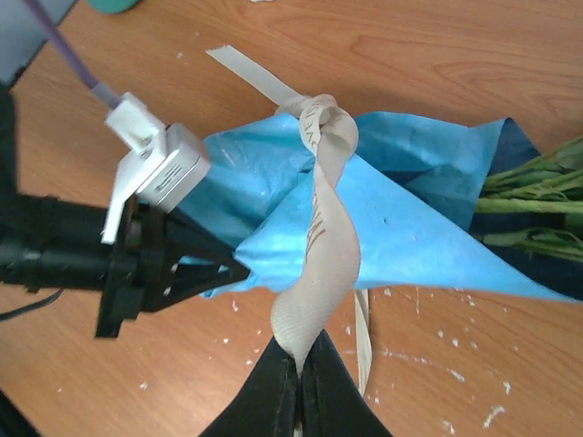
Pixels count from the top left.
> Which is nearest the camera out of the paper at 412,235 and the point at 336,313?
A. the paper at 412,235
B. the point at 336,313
A
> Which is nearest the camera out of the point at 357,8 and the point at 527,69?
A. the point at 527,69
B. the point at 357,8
A
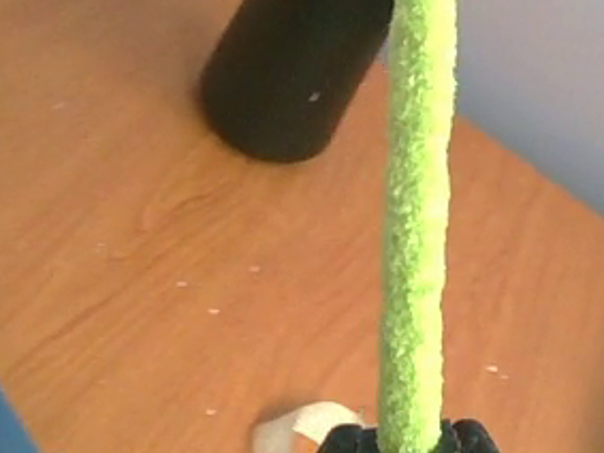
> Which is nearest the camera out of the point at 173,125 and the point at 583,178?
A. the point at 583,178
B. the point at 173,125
B
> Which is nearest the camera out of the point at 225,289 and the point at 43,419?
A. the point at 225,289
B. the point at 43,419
B
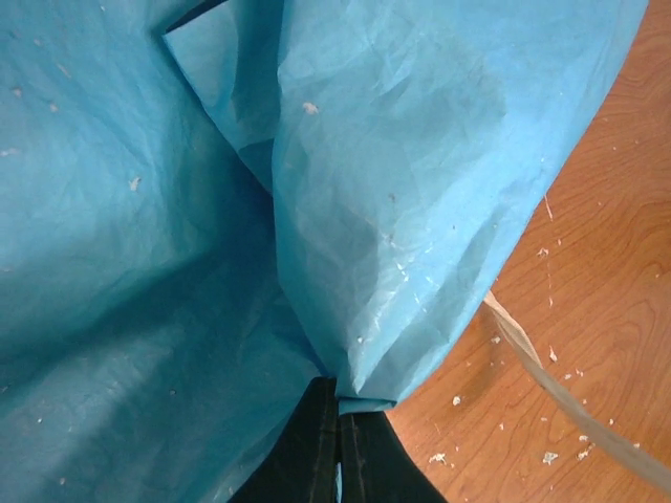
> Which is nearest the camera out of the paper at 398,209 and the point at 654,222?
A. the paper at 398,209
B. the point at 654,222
A
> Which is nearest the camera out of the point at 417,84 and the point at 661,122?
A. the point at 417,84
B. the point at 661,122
A
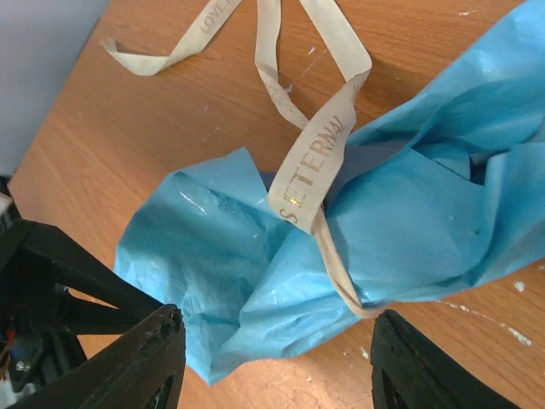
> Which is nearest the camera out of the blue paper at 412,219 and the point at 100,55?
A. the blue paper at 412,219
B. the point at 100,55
A
